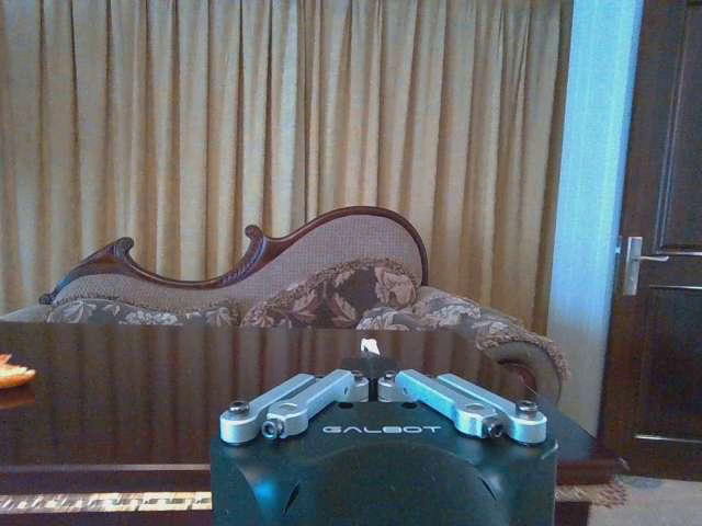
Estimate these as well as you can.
> The surface at (319,52) from the surface at (332,117), distance?
~0.37 m
> i need the depth for the surface at (575,470)
~0.39 m
> Quick one: depth of the surface at (383,186)?
~2.51 m
> How far off is the surface at (319,52) from whoever took this picture?
~2.39 m
> Camera-to-surface at (142,233) range?
~2.36 m
> If I'm looking through this camera, how far away is the surface at (332,117)?
~2.44 m
> Looking at this photo, what's the depth of the surface at (432,161)?
~2.50 m
